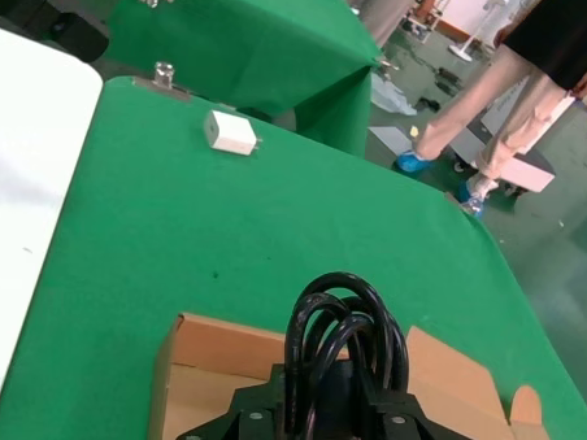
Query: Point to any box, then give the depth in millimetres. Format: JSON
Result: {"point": [200, 353], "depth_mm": 364}
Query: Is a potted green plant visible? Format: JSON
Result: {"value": false}
